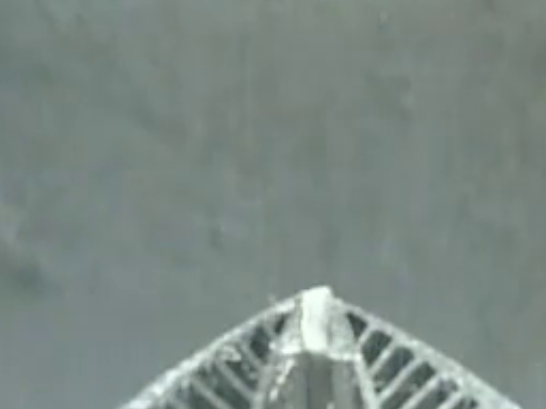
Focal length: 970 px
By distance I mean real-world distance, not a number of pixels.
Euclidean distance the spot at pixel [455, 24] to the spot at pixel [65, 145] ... 95 mm.
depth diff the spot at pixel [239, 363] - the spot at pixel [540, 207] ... -107 mm.
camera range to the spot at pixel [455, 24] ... 225 mm.
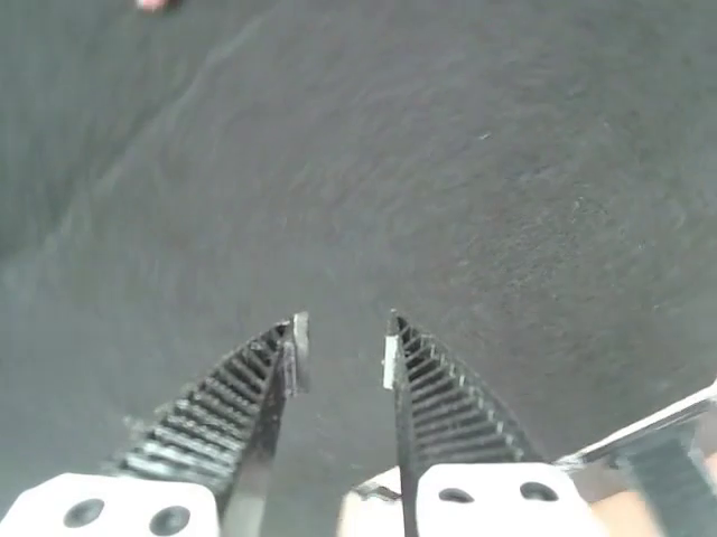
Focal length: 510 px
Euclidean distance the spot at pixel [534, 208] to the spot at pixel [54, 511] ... 174 mm.
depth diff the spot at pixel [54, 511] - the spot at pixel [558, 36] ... -93 mm.
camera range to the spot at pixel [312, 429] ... 250 mm.
